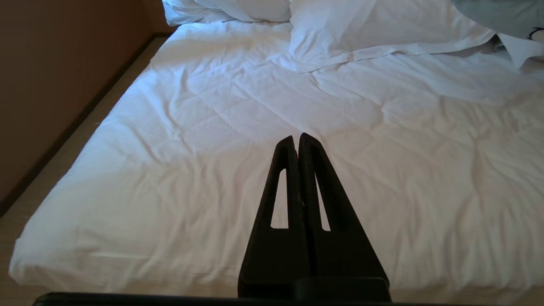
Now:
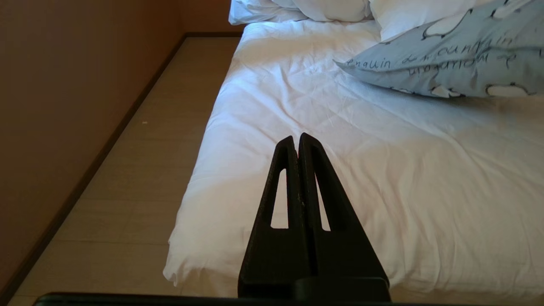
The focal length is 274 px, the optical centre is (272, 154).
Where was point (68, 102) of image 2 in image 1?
[5, 104]
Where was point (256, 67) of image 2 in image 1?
[162, 68]
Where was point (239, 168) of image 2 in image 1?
[98, 168]
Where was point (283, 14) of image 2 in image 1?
[211, 15]
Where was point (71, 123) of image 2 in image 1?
[8, 125]
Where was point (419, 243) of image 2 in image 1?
[241, 241]
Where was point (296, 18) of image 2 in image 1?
[224, 19]
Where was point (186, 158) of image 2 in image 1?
hidden
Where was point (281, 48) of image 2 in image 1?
[196, 49]
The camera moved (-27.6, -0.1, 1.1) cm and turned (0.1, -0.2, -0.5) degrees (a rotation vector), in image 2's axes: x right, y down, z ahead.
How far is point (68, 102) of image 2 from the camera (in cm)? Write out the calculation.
In image 1: (5, 104)
Lens distortion: small
Corrected for the turn = (5, 104) rotated by (-0.1, 0.2, 0.5) degrees = (7, 102)
Parallax in x = 7 - 68 = -61 px
Pixels from centre = 7 - 272 = -265 px
Depth = (focal length × move right - pixels from centre × move ahead) / parallax = (274 × (-27.6) - (-265) × 1.1) / (-61) = (-7562.4 - (-291.5)) / (-61) = -7270.9 / (-61) = 119.2 cm
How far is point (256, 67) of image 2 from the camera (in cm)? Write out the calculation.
In image 1: (162, 68)
Lens distortion: small
Corrected for the turn = (162, 68) rotated by (-0.1, 0.2, 0.5) degrees = (164, 68)
Parallax in x = 164 - 256 = -92 px
Pixels from centre = 164 - 272 = -108 px
Depth = (focal length × move right - pixels from centre × move ahead) / parallax = (274 × (-27.6) - (-108) × 1.1) / (-92) = (-7562.4 - (-118.8)) / (-92) = -7443.6 / (-92) = 80.9 cm
